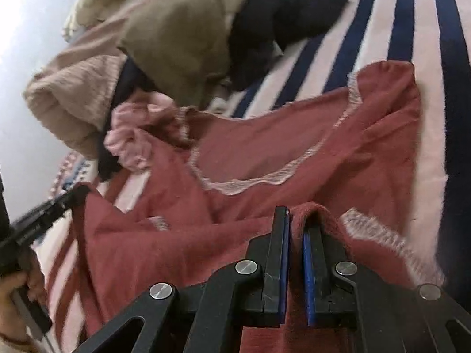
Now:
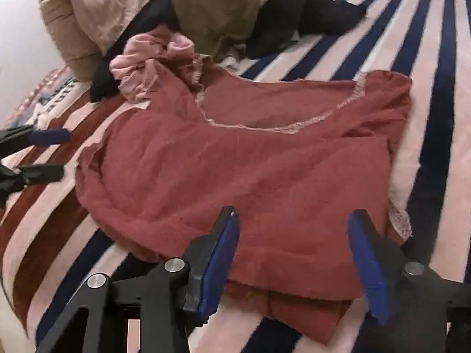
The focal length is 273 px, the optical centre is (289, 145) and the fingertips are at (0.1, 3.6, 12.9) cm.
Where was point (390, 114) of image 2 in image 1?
[396, 119]
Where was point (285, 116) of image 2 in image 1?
[279, 156]
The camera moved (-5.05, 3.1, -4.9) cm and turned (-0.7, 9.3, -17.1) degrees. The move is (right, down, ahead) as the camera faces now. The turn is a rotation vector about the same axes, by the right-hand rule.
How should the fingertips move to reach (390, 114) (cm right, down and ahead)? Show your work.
Match in image 1: (396, 119)
Lens distortion: small
Without the rotation = (396, 119) rotated by (0.7, -9.3, 17.1) degrees = (351, 142)
Disparity in x = 351 - 390 = -39 px
Pixels from centre = 351 - 289 = 62 px
Depth = (focal length × move right - pixels from centre × move ahead) / disparity = (273 × (-5.05) - 62 × (-4.9)) / (-39) = (-1378.65 - (-303.8)) / (-39) = -1074.85 / (-39) = 27.6 cm
Right of the camera ≈ 10.8 cm
Down from the camera ≈ -3.3 cm
Offset = (right, down, depth) - fingertips = (10.8, -3.3, 27.6) - (0.1, 3.6, 12.9) = (10.7, -6.9, 14.7) cm
Between the fingers? no
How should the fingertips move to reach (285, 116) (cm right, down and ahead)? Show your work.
Match in image 1: (279, 156)
Lens distortion: small
Without the rotation = (279, 156) rotated by (0.7, -9.3, 17.1) degrees = (232, 143)
Disparity in x = 232 - 285 = -53 px
Pixels from centre = 232 - 289 = -57 px
Depth = (focal length × move right - pixels from centre × move ahead) / disparity = (273 × (-5.05) - (-57) × (-4.9)) / (-53) = (-1378.65 - 279.3) / (-53) = -1657.95 / (-53) = 31.3 cm
Right of the camera = (x - centre x) × depth / focal length = (285 - 289) × 31.3 / 273 = -0.5 cm
Down from the camera = (y - centre y) × depth / focal length = (116 - 145) × 31.3 / 273 = -3.3 cm
Offset = (right, down, depth) - fingertips = (-0.5, -3.3, 31.3) - (0.1, 3.6, 12.9) = (-0.6, -6.9, 18.4) cm
Between the fingers? no
